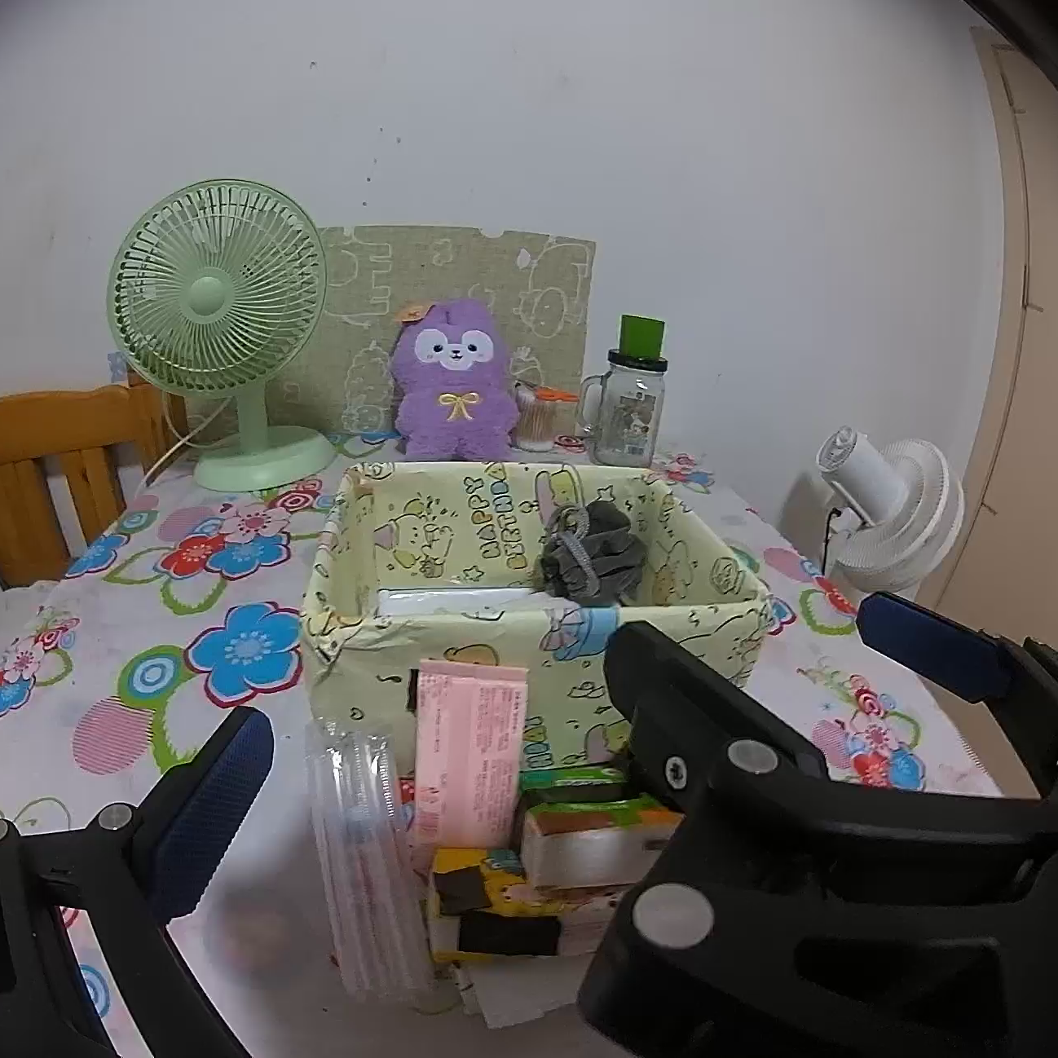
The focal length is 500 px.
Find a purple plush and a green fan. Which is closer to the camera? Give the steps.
Purple plush: at (452, 357), depth ≈ 53.5 cm
Green fan: at (217, 294), depth ≈ 34.5 cm
Depths: 34.5 < 53.5
Closer to the camera: green fan
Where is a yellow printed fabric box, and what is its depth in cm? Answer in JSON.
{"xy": [407, 526], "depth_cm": 31.0}
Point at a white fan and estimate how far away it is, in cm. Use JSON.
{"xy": [905, 493], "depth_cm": 59.0}
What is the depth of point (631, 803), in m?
0.168
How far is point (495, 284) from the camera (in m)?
0.582
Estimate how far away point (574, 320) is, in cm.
61.8
